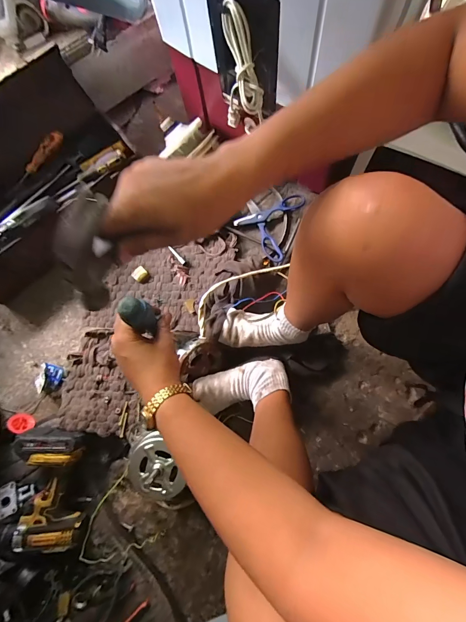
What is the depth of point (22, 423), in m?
0.659
